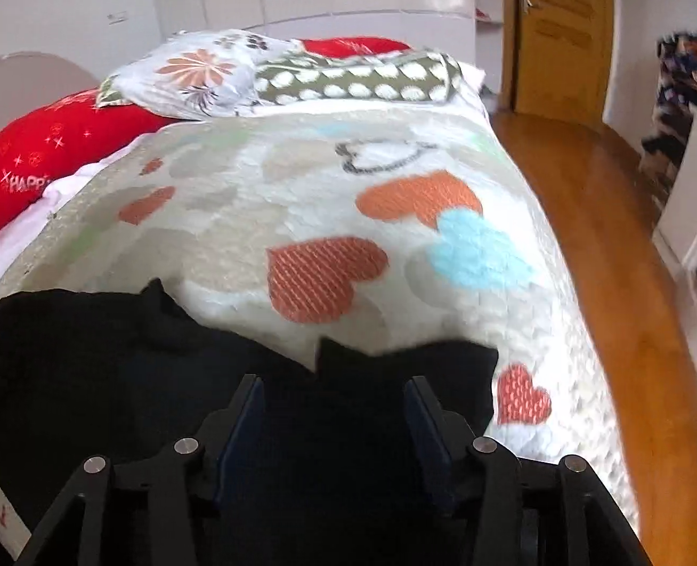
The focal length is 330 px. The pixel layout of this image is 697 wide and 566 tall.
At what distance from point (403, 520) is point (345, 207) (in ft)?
0.812

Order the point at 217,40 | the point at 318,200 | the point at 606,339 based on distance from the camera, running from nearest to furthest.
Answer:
the point at 318,200 → the point at 217,40 → the point at 606,339

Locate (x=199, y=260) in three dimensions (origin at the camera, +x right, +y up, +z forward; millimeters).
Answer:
(-133, 21, 272)

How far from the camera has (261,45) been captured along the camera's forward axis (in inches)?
27.25

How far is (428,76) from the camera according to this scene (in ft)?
1.620

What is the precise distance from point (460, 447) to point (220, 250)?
0.849 feet

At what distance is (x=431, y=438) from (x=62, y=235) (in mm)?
562

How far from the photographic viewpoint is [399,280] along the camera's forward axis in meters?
0.232

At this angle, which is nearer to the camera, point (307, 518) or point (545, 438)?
point (307, 518)

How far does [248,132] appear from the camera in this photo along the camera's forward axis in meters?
0.487

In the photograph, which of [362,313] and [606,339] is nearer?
[362,313]

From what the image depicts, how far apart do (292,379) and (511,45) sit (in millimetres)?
2787

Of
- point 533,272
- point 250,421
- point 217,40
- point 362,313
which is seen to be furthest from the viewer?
point 217,40

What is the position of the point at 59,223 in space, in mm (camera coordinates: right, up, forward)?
(-494, 112, 397)

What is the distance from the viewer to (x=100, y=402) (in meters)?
0.153

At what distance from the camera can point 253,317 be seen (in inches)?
8.65

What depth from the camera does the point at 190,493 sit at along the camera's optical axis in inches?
2.21

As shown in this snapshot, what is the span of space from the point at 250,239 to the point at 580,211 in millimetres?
1501

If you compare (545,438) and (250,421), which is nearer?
(250,421)

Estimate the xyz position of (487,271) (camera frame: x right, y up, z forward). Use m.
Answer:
(0.107, 0.010, 0.236)

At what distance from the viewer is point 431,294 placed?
22.3 cm

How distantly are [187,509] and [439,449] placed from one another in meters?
0.063

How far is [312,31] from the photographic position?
1581 mm
